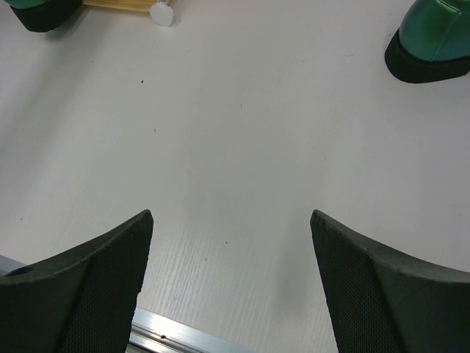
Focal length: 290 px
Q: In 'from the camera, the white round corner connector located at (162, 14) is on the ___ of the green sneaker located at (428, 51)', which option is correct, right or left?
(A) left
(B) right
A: A
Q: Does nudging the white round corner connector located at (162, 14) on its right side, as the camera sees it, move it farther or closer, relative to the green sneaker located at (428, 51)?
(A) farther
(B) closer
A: A
